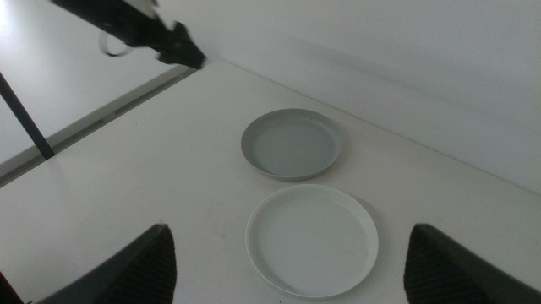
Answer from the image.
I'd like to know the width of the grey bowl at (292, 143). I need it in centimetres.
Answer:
approximately 18.6 cm
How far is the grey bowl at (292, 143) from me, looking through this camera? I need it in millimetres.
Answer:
approximately 717 mm
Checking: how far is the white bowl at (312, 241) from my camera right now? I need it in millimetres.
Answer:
approximately 554 mm
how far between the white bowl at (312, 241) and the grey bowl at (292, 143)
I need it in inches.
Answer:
approximately 8.6 in
